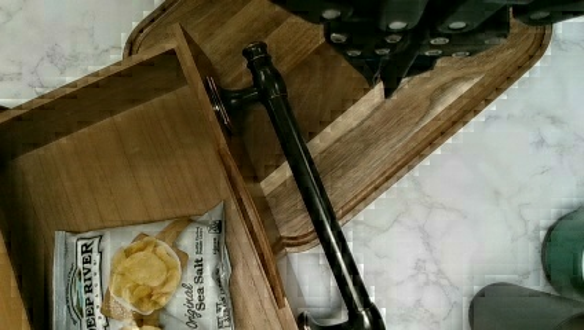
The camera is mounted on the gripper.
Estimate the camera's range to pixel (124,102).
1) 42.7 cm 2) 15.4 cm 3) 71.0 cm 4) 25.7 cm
1
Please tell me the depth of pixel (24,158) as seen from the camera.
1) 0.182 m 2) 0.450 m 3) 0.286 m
2
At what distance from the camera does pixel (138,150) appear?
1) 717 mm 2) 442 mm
2
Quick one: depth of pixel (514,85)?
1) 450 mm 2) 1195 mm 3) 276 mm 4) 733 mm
1
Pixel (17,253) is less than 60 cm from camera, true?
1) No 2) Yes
2
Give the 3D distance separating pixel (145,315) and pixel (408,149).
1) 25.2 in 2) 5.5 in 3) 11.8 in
3
